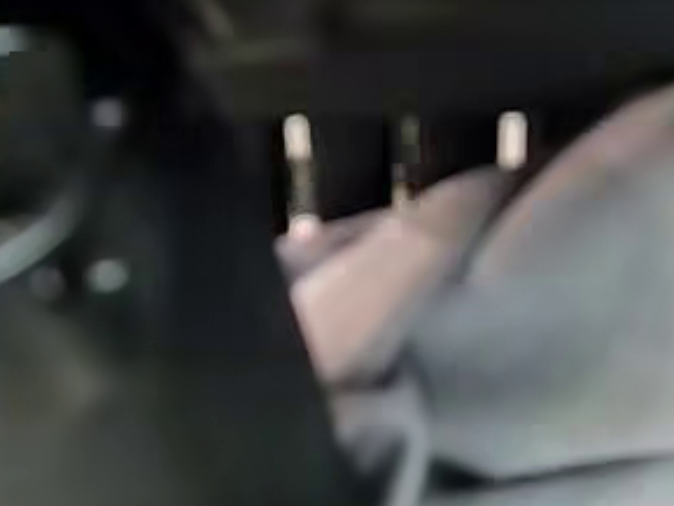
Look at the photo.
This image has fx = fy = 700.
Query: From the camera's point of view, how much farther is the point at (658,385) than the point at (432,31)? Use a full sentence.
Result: The depth gap between the point at (432,31) and the farther point at (658,385) is 2.3 cm.
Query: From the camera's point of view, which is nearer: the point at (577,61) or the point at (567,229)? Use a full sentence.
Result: The point at (577,61) and the point at (567,229) differ in depth, and the closer of them is the point at (577,61).
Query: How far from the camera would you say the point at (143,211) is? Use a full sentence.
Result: The distance from the camera to the point at (143,211) is 6.5 cm.
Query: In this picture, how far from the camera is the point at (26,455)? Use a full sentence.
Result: The z-distance from the camera to the point at (26,455) is 6.6 cm.
